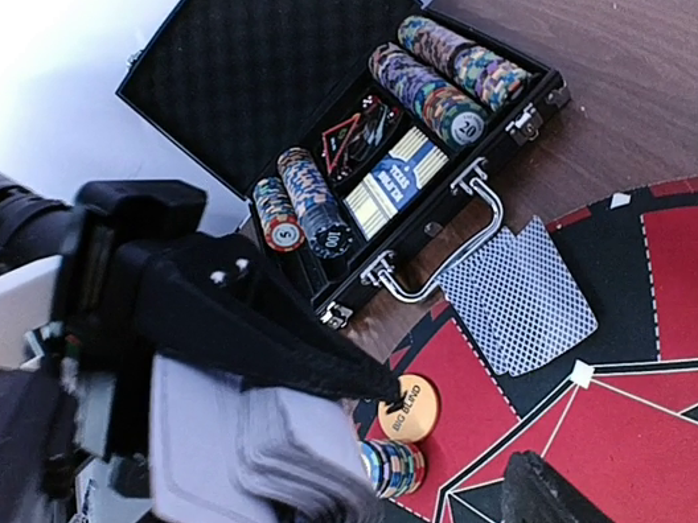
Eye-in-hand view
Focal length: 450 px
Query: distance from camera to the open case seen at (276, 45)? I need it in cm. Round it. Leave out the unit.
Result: 44
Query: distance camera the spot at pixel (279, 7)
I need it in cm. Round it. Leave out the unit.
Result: 42
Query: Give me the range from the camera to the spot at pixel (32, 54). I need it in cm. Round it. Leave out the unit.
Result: 40
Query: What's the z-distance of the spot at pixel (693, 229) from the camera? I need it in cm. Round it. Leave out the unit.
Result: 20
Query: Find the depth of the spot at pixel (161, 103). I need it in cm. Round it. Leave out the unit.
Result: 46
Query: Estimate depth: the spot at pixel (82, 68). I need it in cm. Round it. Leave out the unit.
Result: 43
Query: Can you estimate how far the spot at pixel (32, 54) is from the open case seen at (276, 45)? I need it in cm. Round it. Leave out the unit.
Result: 30
